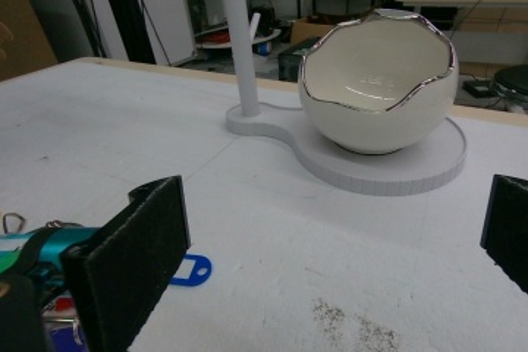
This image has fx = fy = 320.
The breadth of the white egg-shaped bowl is about 0.124 m.
